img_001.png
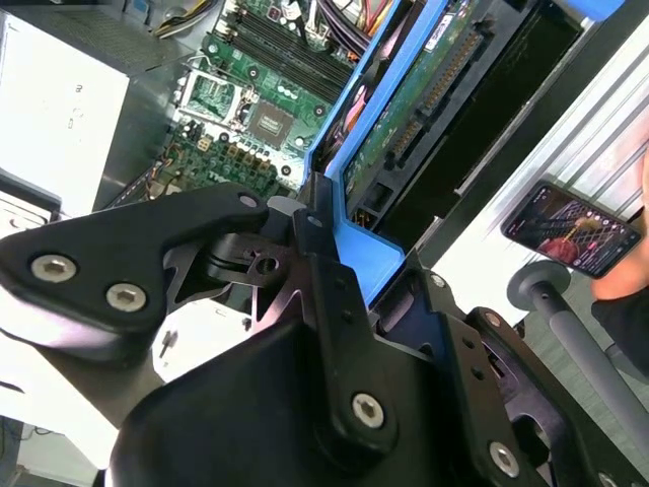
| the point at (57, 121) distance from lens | 0.281 metres |
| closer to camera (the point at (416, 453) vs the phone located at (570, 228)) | the point at (416, 453) |
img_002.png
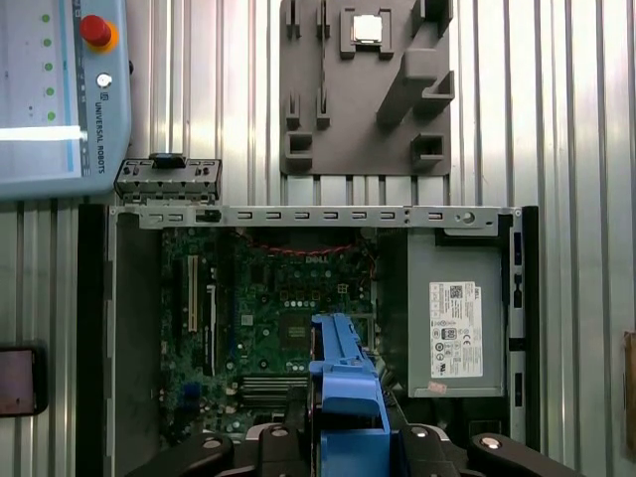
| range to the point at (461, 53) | 0.485 metres |
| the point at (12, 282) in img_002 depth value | 0.465 metres |
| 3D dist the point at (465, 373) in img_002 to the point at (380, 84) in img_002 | 0.339 metres |
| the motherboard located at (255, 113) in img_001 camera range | 0.411 metres |
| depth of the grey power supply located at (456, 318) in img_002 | 0.320 metres |
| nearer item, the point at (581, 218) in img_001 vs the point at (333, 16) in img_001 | the point at (333, 16) in img_001 |
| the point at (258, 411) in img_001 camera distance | 0.063 metres |
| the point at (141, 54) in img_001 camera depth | 0.310 metres |
